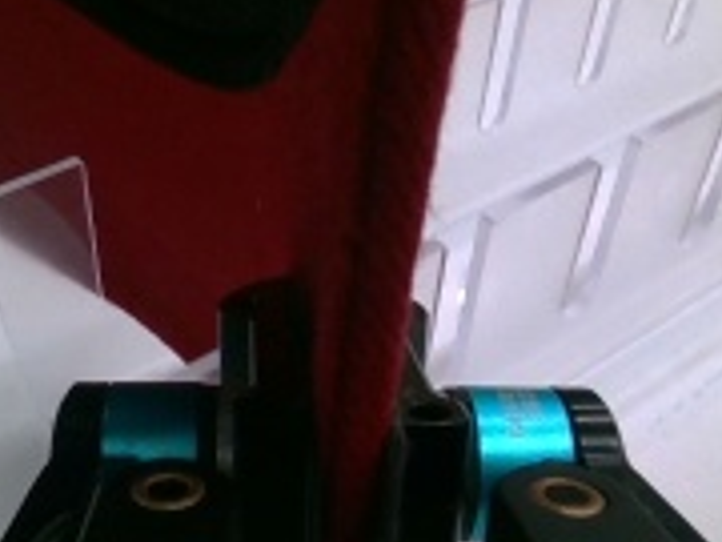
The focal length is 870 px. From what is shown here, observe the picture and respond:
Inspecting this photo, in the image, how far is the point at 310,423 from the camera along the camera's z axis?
0.084 m

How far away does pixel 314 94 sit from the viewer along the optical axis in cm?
7.7

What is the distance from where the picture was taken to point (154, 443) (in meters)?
0.082

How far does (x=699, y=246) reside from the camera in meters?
0.248

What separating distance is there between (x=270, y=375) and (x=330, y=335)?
1.4cm

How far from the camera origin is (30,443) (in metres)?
0.191

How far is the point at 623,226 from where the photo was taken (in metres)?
0.211

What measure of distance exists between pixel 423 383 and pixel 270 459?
0.018m

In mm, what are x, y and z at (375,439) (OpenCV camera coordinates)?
(1, 16, 81)

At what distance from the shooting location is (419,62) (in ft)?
0.214

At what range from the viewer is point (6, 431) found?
19.3 cm

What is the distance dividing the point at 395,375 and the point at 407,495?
12 millimetres

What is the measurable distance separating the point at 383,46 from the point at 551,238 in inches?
5.14

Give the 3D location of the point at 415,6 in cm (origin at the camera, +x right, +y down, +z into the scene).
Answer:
(0.3, -1.8, 6.3)

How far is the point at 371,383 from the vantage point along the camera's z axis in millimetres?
78

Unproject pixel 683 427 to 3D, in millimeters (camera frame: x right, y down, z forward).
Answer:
(75, 37, 217)
